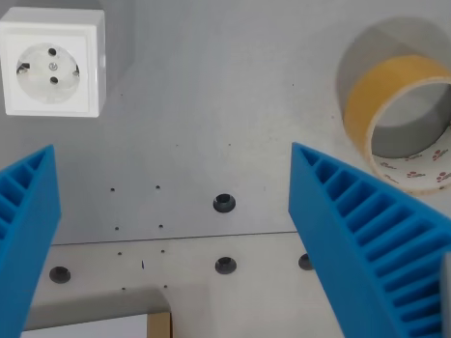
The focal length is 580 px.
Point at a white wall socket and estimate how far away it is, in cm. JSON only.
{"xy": [51, 48], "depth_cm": 37.8}
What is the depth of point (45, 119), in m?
0.437
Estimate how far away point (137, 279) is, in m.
0.500
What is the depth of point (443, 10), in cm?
40.6
